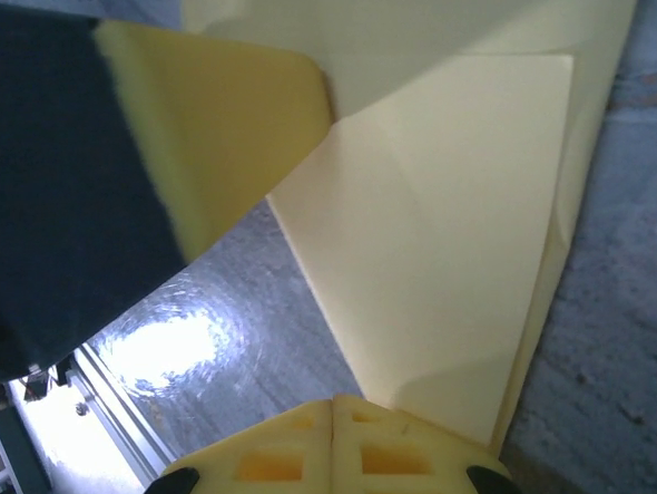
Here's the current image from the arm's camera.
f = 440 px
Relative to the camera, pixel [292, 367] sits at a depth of one hundred twenty-one millimetres.
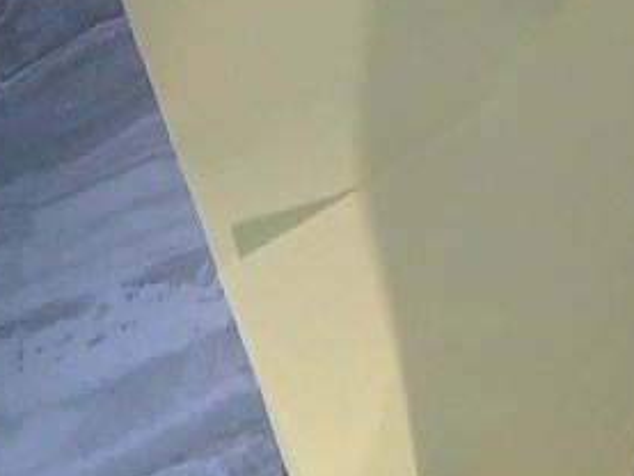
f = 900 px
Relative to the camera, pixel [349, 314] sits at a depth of one hundred seventeen millimetres.
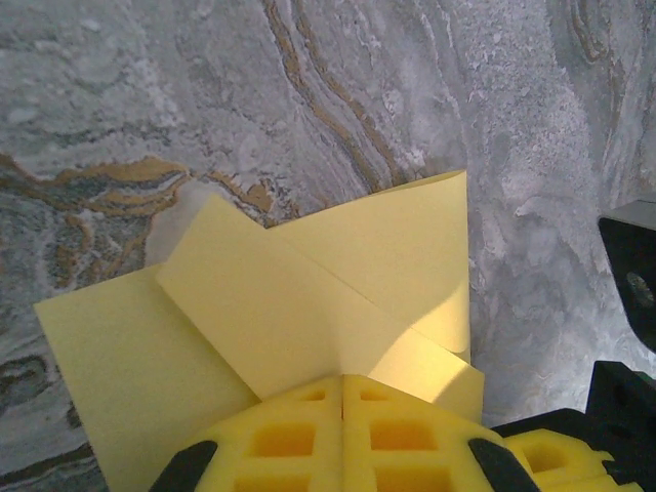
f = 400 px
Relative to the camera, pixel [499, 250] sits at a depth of one hundred thirty-five millimetres.
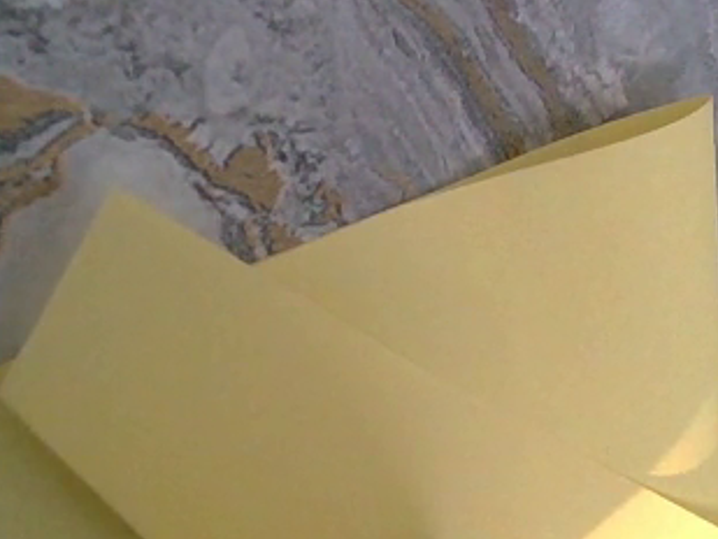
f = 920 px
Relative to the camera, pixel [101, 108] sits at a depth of sixty-six millimetres.
